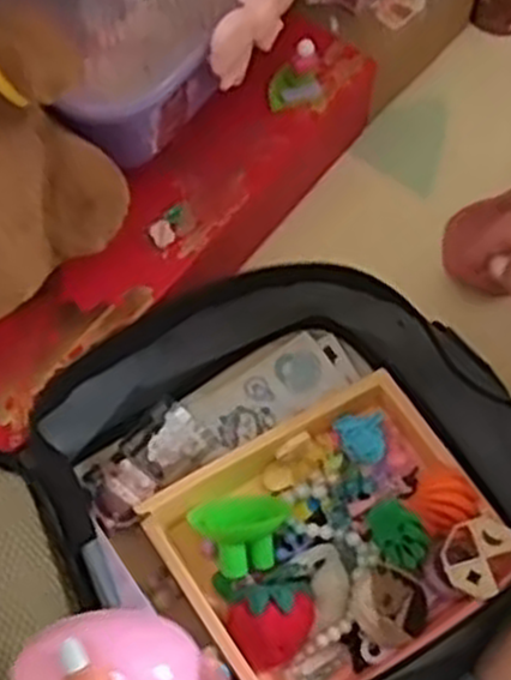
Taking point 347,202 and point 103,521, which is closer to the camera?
point 103,521

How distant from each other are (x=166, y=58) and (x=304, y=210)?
0.163 m

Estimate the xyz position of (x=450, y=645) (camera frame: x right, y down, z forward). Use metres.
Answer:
(0.100, 0.157, 0.484)

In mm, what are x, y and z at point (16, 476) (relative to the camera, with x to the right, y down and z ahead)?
(-121, 69, 476)

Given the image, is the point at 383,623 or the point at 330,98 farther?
the point at 330,98

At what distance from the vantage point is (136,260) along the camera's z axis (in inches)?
21.14

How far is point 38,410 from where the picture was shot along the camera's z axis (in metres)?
0.506

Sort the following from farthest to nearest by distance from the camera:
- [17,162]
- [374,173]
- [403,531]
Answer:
[374,173] → [403,531] → [17,162]

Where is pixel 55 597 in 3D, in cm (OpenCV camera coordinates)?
(-10.2, 13.1, 47.6)

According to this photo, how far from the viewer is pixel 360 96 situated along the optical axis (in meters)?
0.609

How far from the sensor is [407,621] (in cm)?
50.6

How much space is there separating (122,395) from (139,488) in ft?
0.176

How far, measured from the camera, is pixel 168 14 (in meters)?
0.524

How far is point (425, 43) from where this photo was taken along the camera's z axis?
65.8 cm

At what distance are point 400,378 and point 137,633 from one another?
9.93 inches

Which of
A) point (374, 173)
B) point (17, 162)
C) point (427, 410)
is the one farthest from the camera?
point (374, 173)

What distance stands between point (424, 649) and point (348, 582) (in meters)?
0.052

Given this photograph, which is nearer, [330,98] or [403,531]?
[403,531]

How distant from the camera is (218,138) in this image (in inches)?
22.47

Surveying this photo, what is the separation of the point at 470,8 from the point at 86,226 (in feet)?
1.224

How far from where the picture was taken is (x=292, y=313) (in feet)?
1.837

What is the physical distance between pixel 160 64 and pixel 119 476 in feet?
0.745

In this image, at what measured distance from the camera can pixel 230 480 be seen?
0.548 m
